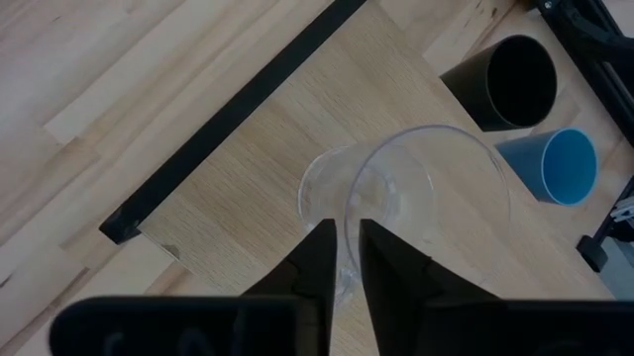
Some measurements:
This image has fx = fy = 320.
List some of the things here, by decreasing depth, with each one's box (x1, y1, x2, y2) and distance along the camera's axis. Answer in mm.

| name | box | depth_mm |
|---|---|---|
| black metal bar | [577, 176, 634, 272] | 473 |
| blue cup | [496, 128, 598, 206] | 358 |
| black cup | [441, 35, 557, 132] | 306 |
| wooden board | [140, 3, 610, 355] | 180 |
| black metal bar | [99, 0, 366, 243] | 134 |

